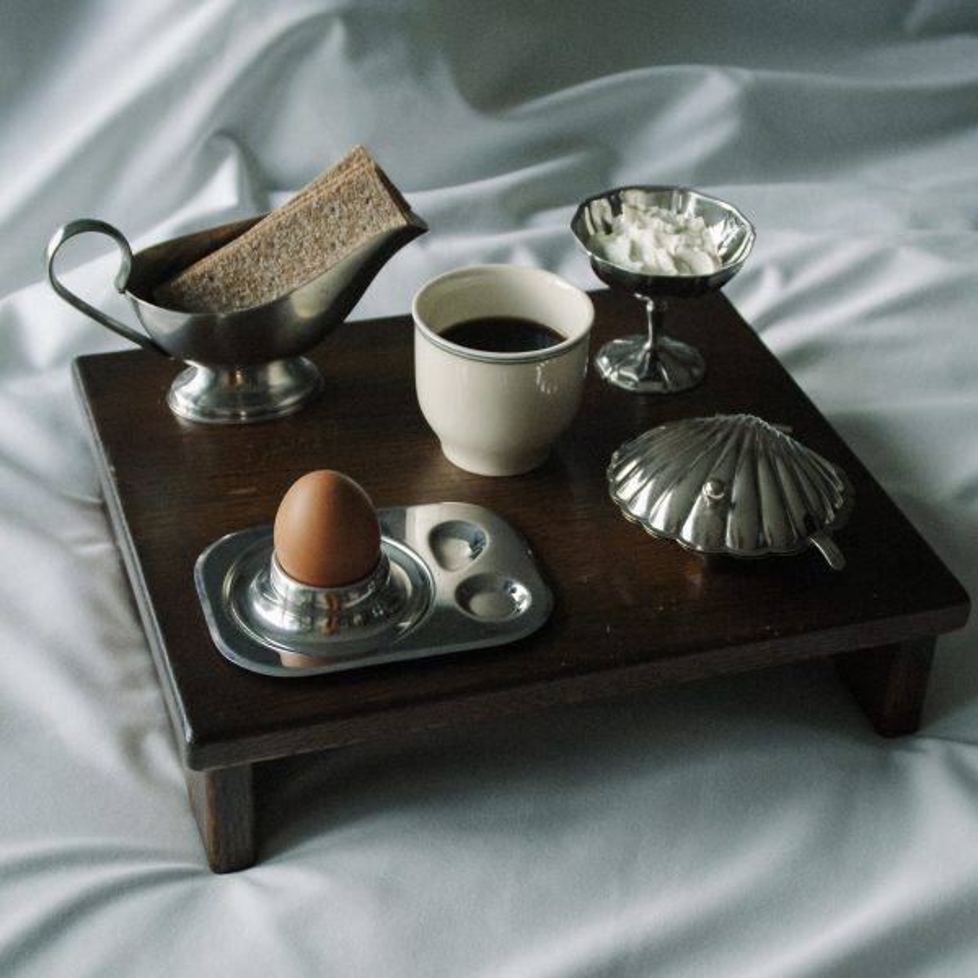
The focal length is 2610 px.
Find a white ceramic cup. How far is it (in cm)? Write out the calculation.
Position in the image: (499, 383)
Edges: (491, 475), (507, 266)
Apparent size = √((507 - 491)² + (475 - 266)²) = 210 px
Real size ≈ 9.2 cm
Depth = focal length · real size / apparent size = 2610 · 9.2 / 210 = 114.3 cm
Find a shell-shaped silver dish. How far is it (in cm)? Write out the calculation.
Position in the image: (731, 489)
Edges: (610, 466), (848, 509)
Apparent size = √((848 - 610)² + (509 - 466)²) = 242 px
Real size ≈ 10.3 cm
Depth = focal length · real size / apparent size = 2610 · 10.3 / 242 = 111.1 cm
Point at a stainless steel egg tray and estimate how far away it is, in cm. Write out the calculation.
Position in the image: (429, 584)
Edges: (207, 616), (540, 574)
Apparent size = √((540 - 207)² + (616 - 574)²) = 336 px
Real size ≈ 13.9 cm
Depth = focal length · real size / apparent size = 2610 · 13.9 / 336 = 108.0 cm
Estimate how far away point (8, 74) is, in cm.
148.5
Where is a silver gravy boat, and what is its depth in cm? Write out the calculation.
Position in the image: (238, 338)
Edges: (52, 286), (333, 328)
Apparent size = √((333 - 52)² + (328 - 286)²) = 284 px
Real size ≈ 13.0 cm
Depth = focal length · real size / apparent size = 2610 · 13.0 / 284 = 119.5 cm
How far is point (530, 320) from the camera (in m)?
1.193
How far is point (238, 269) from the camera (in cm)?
120.7
